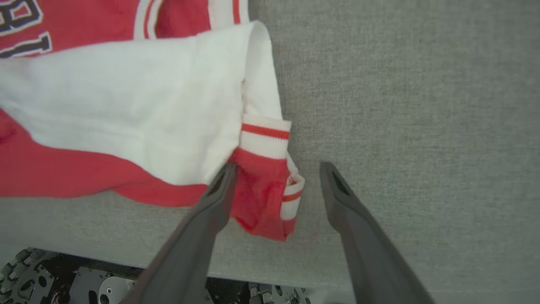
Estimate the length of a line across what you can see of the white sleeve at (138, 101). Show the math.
True size ~ 6.2 cm
Edge pixels: (130, 41), (149, 172)
Size in pixels = sqrt((149 - 130)**2 + (172 - 41)**2) = 132 px
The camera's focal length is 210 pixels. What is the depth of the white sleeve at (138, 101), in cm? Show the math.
Distance = focal length * true size / size in pixels = 210 * 6.2 / 132 = 9.9 cm
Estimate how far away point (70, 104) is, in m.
0.097
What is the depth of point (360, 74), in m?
0.100
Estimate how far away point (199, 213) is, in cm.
7.2
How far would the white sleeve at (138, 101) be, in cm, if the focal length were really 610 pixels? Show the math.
Distance = focal length * true size / size in pixels = 610 * 6.2 / 132 = 28.7 cm
